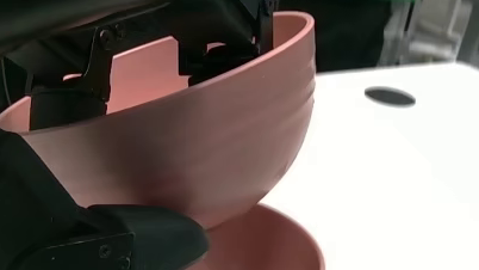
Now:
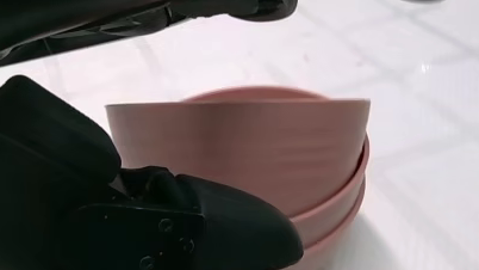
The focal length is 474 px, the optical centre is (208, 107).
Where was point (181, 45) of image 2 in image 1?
hidden
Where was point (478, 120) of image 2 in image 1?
[442, 229]
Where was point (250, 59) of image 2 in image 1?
hidden
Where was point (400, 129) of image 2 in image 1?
[363, 232]
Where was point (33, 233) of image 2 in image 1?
on the gripper
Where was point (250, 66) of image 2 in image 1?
hidden
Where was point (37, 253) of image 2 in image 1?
on the gripper
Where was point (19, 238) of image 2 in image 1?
on the gripper
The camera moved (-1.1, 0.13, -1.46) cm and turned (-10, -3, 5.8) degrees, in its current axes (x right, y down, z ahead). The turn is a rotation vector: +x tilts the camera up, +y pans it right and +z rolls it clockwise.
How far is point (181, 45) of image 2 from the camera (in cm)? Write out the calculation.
Same point in image 1: hidden, so can't triangulate
Estimated depth ≈ 48.2 cm
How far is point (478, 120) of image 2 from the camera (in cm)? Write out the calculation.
Same point in image 1: (442, 229)
Lens distortion: small
Without the rotation = (442, 229) rotated by (10, 3, -5.8) degrees = (474, 121)
Disparity in x = 474 - 478 = -4 px, too small to triangulate
Estimated depth ≈ 35.8 cm
